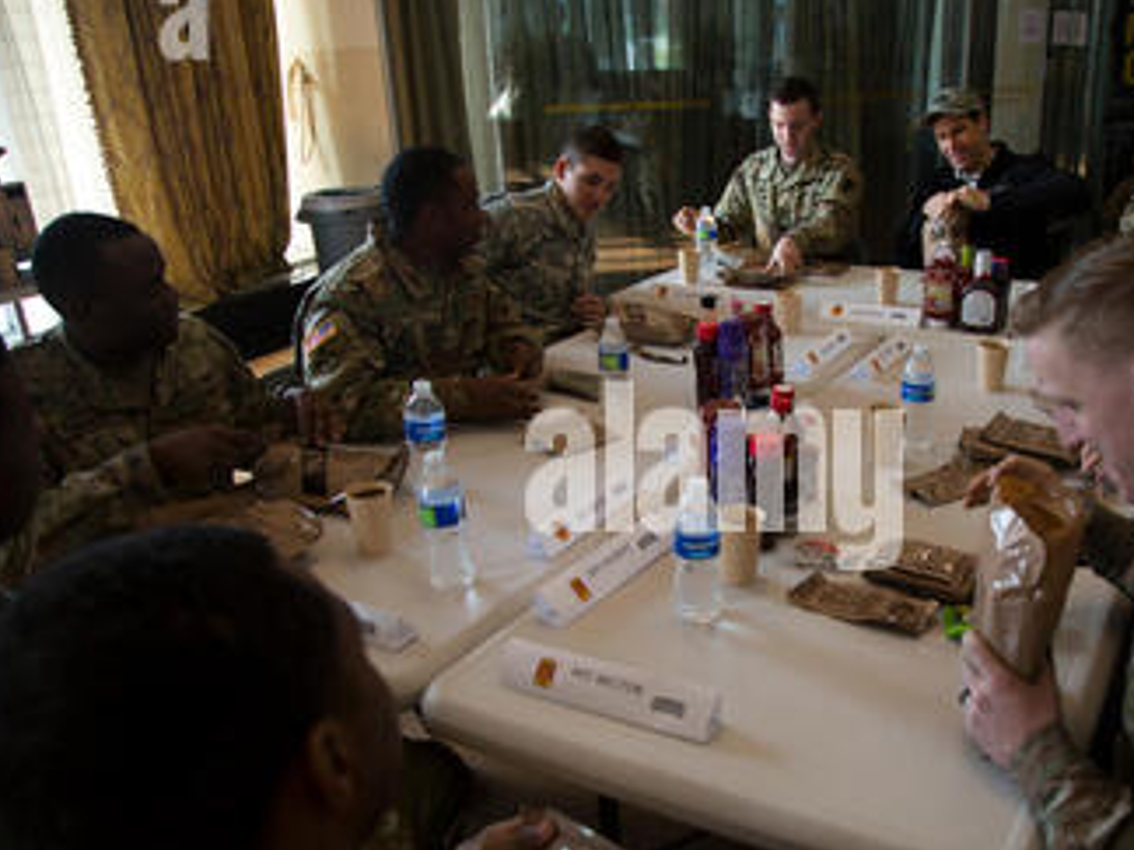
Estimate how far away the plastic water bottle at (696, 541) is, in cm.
158.8
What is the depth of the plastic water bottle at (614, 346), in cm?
259.4
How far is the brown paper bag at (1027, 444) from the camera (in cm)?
214.3
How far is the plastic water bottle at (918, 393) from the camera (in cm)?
237.9
